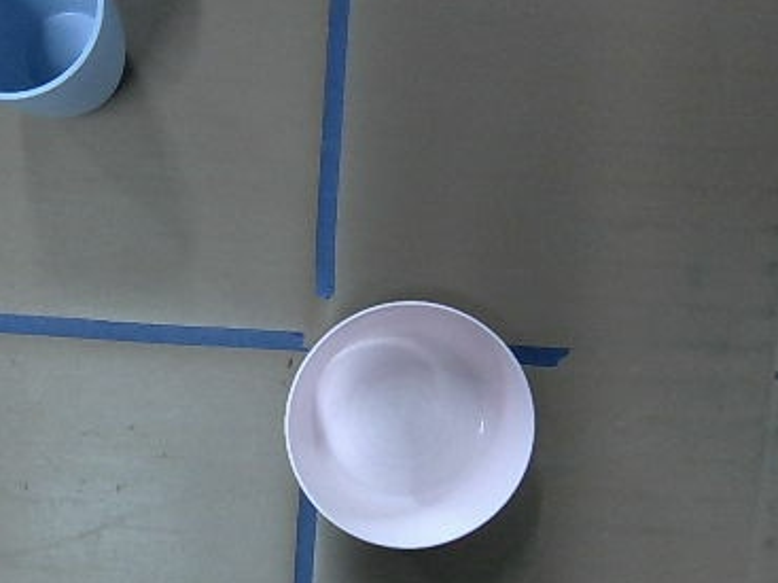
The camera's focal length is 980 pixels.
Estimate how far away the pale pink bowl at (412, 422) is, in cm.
47.0
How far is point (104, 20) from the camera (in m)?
0.406
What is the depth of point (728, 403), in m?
0.510
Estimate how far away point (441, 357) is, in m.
0.501
